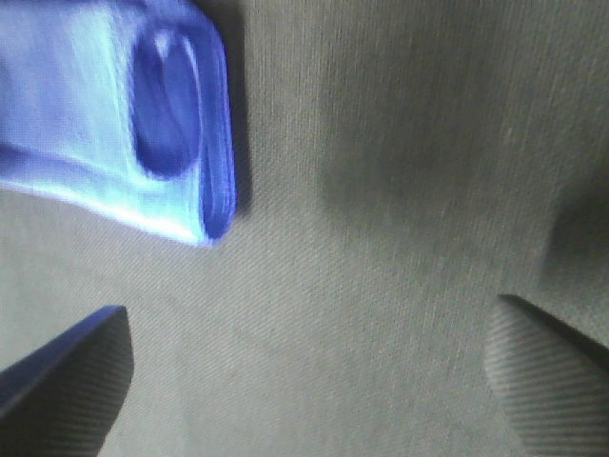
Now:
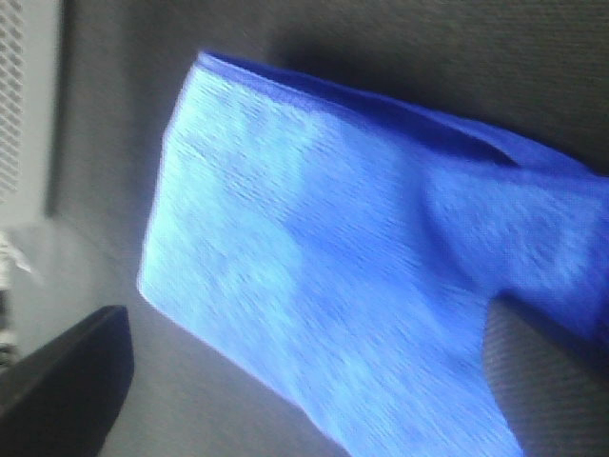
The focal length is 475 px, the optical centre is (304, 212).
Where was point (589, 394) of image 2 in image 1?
on the gripper
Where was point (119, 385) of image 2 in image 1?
on the gripper
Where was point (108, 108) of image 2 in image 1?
out of view
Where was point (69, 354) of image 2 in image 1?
on the gripper
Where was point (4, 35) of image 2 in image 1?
out of view
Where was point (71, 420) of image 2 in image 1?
on the gripper
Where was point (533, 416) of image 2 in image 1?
on the gripper
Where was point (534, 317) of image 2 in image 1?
on the gripper
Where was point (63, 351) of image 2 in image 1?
on the gripper
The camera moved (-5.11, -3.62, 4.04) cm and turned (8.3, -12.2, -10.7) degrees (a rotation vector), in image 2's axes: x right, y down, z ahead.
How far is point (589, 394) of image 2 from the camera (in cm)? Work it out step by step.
Same point in image 1: it moves with the camera, so can't triangulate
Estimated depth ~ 8.1 cm
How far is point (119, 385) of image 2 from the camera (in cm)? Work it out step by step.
Same point in image 1: it moves with the camera, so can't triangulate
Estimated depth ~ 11.2 cm
